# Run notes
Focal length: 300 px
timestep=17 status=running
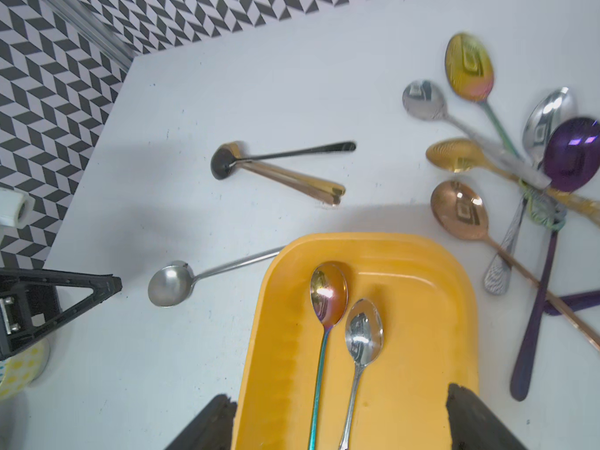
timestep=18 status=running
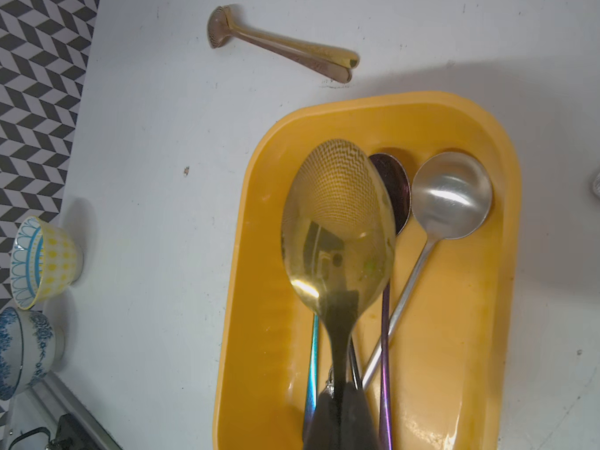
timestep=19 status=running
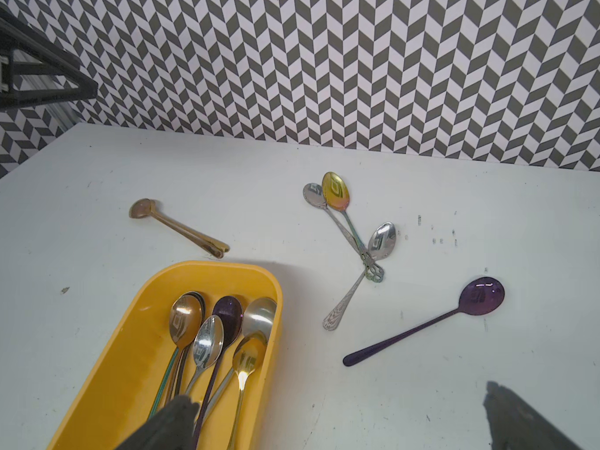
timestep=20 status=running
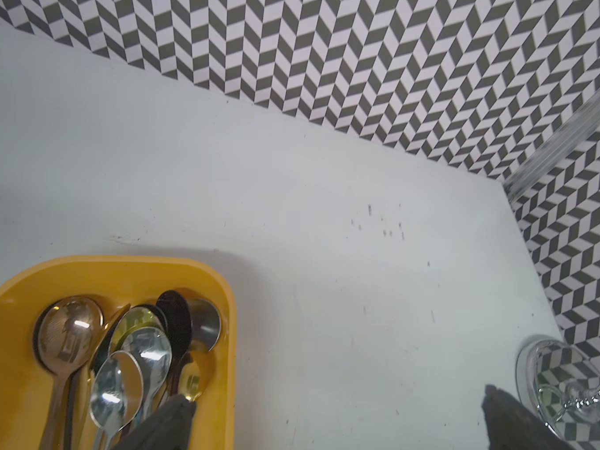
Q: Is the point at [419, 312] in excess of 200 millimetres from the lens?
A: yes
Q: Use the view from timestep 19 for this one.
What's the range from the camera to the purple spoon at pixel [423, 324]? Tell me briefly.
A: Roughly 345 millimetres.
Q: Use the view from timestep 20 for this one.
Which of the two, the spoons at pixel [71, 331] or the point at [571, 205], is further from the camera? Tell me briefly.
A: I think the point at [571, 205].
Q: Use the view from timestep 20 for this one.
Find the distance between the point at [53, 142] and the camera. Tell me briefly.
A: Depth: 383 millimetres.
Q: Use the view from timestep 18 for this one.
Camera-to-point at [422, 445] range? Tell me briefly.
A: Roughly 182 millimetres.
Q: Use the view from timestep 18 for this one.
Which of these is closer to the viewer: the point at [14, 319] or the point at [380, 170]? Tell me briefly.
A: I'd say the point at [380, 170].
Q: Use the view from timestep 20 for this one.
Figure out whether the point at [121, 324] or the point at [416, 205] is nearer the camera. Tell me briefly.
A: The nearer one is the point at [121, 324].
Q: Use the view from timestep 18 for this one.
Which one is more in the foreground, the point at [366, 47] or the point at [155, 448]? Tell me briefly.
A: That would be the point at [366, 47].
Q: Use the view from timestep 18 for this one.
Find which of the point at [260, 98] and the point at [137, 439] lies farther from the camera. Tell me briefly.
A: The point at [137, 439] lies farther out.
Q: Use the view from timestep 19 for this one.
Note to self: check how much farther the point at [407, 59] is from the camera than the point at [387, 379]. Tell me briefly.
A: Roughly 138 millimetres farther from the camera.
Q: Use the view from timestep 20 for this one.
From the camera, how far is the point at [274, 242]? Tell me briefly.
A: That's 391 millimetres.
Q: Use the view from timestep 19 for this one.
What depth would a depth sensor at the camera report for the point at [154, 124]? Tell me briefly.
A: About 678 millimetres.
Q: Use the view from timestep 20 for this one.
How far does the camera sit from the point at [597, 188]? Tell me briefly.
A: The point at [597, 188] sits about 478 millimetres away.
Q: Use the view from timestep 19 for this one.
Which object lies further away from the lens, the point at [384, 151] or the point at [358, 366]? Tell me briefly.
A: Looks like the point at [384, 151].
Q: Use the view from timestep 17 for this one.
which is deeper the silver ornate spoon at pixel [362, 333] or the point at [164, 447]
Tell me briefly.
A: The point at [164, 447] lies farther out.
